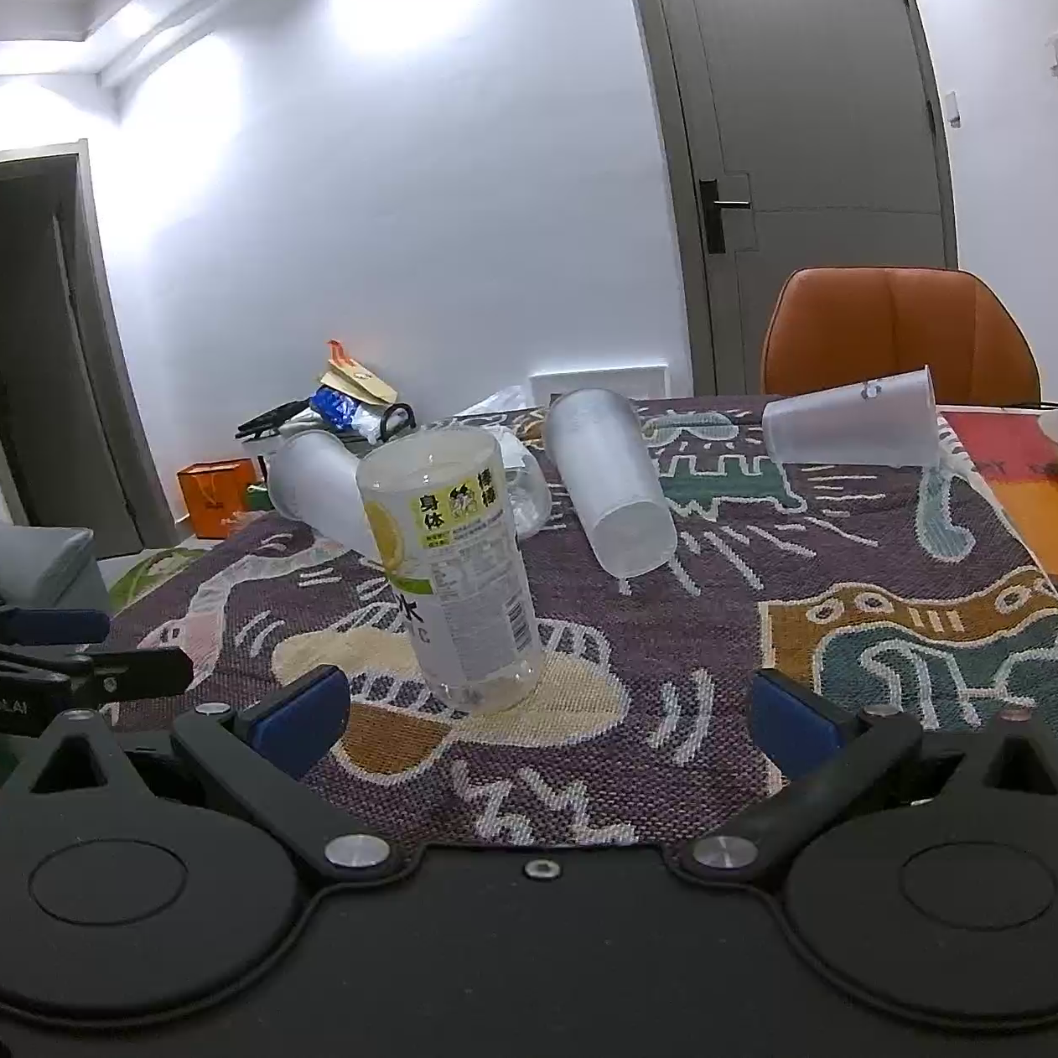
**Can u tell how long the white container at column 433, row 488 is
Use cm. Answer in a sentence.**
The maximum extent of the white container at column 433, row 488 is roughly 13.4 centimetres.

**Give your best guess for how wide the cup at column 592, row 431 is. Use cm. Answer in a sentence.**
Measured across, the cup at column 592, row 431 comes to 5.9 centimetres.

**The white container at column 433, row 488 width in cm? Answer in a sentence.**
Measured across, the white container at column 433, row 488 comes to 5.6 centimetres.

